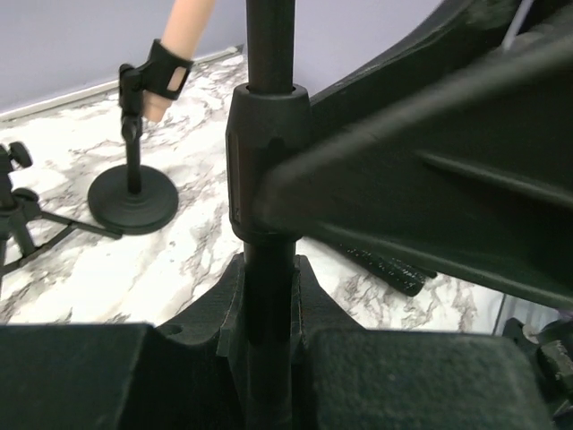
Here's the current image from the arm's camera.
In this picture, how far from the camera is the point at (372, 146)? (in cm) About 7.2 cm.
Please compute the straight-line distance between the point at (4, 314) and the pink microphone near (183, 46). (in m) About 0.320 m.
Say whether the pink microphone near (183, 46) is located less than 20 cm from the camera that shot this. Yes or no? No.
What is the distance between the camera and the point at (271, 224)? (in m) About 0.091 m.
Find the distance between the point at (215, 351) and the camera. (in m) About 0.062 m.
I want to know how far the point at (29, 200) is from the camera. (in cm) About 33.8 cm.
